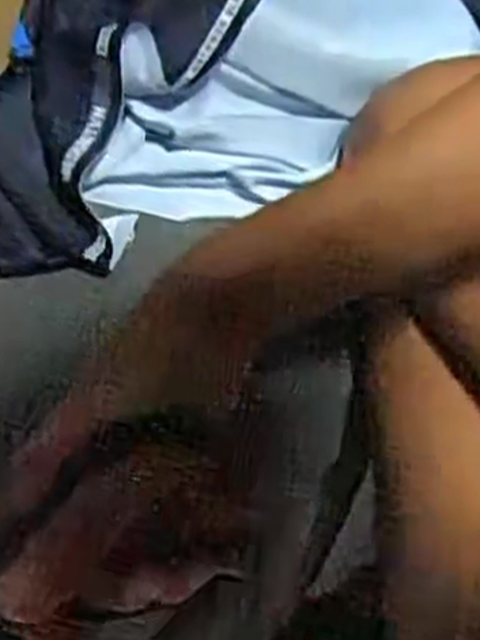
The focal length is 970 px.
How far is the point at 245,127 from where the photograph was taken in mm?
466

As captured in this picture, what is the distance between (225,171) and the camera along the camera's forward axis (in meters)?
0.464

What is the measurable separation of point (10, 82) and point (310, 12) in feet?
0.490

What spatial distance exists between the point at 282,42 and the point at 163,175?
8.4cm

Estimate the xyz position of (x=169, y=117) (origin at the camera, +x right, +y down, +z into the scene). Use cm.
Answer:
(-3.3, -9.4, 45.5)

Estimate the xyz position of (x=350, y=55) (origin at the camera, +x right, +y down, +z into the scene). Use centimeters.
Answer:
(5.2, -12.8, 48.1)

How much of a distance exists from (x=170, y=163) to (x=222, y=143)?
26mm

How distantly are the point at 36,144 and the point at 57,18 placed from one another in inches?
2.86

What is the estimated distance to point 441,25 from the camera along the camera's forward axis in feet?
1.607

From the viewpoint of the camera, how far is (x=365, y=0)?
0.481m

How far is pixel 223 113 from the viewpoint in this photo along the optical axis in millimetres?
462

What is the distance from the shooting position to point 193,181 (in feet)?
1.529

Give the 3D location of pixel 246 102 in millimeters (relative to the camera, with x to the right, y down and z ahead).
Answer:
(3, -104, 470)

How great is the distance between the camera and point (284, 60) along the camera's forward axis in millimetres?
470

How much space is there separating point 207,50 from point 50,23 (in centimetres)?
8.6

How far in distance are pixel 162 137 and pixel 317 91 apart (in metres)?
0.081

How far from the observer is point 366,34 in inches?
19.02

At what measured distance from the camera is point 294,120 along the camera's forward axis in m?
0.479
